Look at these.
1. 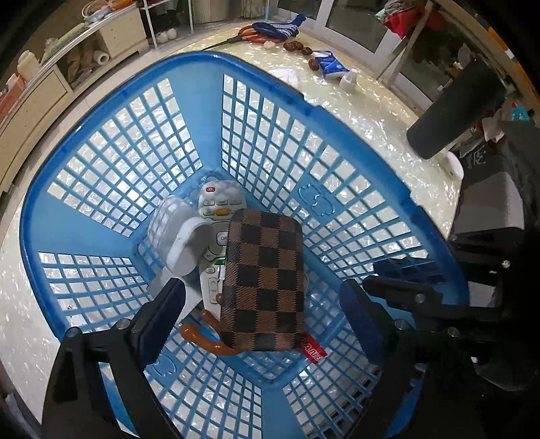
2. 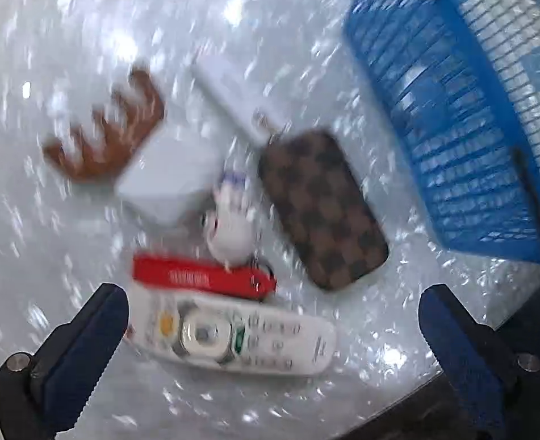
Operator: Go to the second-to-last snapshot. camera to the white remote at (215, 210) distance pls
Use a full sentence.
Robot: The distance from the camera to the white remote at (215, 210) is 18.7 centimetres.
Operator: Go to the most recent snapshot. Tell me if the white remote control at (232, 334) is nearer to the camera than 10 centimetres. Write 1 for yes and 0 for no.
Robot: 0
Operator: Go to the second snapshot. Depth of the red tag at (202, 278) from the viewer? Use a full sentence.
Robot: The distance from the camera to the red tag at (202, 278) is 20.9 centimetres.
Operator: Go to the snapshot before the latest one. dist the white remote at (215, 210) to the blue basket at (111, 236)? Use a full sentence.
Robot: In the real scene, the white remote at (215, 210) and the blue basket at (111, 236) are separated by 10.6 centimetres, point to point.
